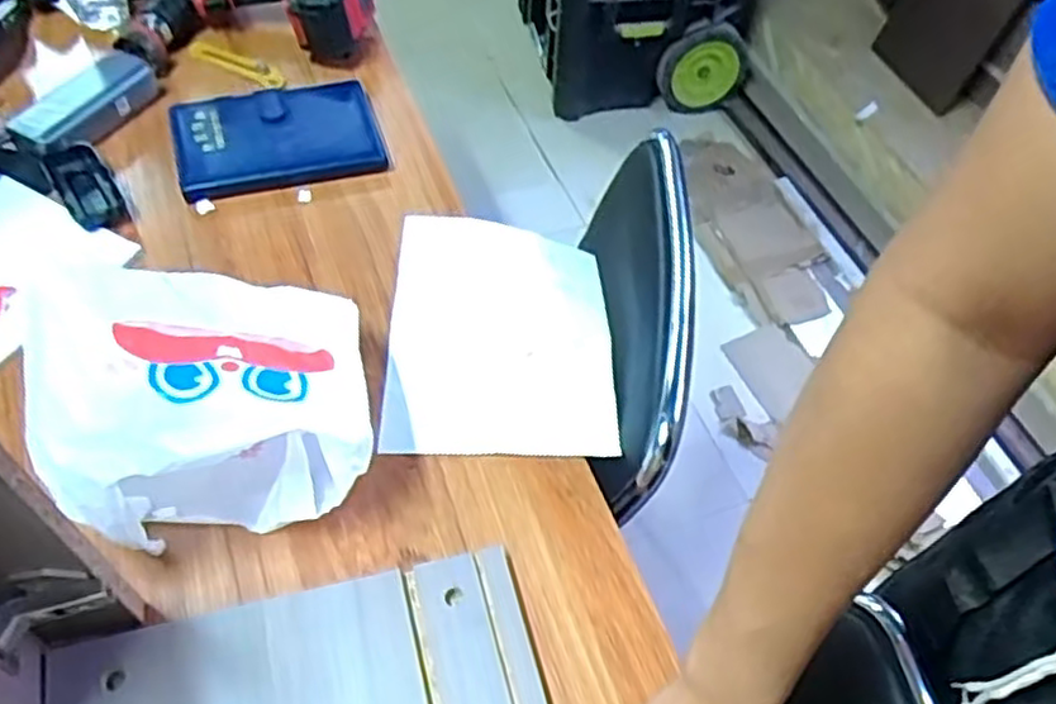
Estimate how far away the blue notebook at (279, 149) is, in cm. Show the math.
Endpoints: (174, 156), (377, 122)
True span ≈ 22.3 cm
Span in the image = √((377 − 174)² + (156 − 122)²) = 206 px
Focal length ≈ 820 px
Depth = focal length × true span ÷ span in the image = 820 × 22.3 ÷ 206 = 88.8 cm
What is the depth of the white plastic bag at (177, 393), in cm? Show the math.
Endpoints: (24, 413), (370, 413)
True span ≈ 26.9 cm
Span in the image = 370 − 24 = 346 px
Depth = focal length × true span ÷ span in the image = 820 × 26.9 ÷ 346 = 63.8 cm
